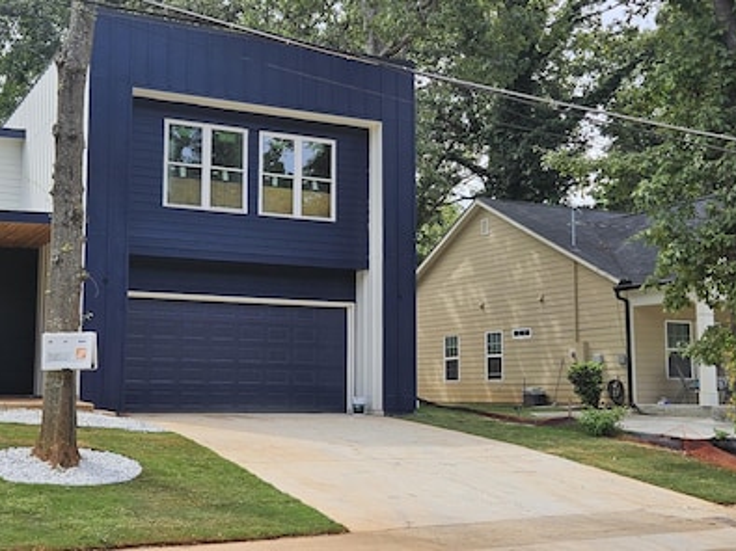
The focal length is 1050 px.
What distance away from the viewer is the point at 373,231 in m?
19.5

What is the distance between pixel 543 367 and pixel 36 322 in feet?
39.8

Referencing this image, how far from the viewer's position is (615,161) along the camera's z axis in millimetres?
16072

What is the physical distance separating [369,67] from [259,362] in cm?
593

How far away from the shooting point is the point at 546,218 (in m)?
27.3

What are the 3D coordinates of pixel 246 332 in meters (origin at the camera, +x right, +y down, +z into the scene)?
(-2.17, 1.02, 18.61)

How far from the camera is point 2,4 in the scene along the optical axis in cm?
3235

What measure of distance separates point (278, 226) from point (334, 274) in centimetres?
150

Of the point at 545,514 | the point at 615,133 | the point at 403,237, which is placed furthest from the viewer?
the point at 615,133

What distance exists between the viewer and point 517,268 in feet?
87.8

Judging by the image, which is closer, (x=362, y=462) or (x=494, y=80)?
(x=362, y=462)

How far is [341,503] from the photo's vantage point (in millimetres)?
10852

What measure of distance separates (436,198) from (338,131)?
17200 millimetres

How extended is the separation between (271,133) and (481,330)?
430 inches

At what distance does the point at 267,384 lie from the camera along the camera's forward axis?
61.1 feet

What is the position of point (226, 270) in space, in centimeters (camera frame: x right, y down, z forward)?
(-253, -8, 1853)

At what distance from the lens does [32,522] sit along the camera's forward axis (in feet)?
29.1

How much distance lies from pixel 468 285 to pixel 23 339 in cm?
1258

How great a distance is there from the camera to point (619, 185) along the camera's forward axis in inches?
644

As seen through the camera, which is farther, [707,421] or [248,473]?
[707,421]

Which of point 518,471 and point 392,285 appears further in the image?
point 392,285

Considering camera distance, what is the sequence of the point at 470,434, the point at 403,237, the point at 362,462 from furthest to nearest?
the point at 403,237
the point at 470,434
the point at 362,462

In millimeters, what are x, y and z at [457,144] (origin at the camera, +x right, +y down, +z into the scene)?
(3259, -4804, 38444)
